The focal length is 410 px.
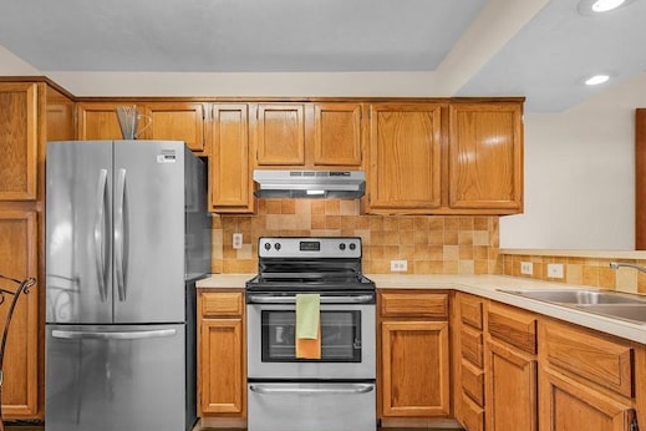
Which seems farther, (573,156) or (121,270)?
(573,156)

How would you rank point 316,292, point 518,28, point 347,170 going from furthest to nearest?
1. point 347,170
2. point 316,292
3. point 518,28

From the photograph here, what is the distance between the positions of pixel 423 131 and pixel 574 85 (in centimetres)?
97

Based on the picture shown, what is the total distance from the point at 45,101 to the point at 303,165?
1.71m

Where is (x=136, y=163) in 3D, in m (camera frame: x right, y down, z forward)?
(-1.11, -0.31, 2.39)

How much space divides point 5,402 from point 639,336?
3.16 m

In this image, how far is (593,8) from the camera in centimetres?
184

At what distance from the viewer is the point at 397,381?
2.57 m

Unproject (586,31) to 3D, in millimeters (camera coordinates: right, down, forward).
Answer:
(1255, -874, 2061)

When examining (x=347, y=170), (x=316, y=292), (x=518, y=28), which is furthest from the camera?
(x=347, y=170)

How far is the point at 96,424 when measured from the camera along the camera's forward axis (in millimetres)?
2283

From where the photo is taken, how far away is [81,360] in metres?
2.30

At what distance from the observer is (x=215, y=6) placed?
2.35 m

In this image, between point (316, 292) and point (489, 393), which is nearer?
point (489, 393)

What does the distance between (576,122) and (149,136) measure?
3240mm

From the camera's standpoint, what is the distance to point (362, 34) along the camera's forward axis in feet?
8.91

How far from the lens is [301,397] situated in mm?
2455

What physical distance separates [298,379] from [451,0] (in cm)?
237

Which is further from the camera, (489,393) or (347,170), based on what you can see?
(347,170)

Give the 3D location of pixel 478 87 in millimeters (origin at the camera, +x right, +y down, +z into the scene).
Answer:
(1048, -861, 2870)

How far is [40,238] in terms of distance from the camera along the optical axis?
245 centimetres

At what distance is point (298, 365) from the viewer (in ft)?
8.15

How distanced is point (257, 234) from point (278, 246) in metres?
0.24
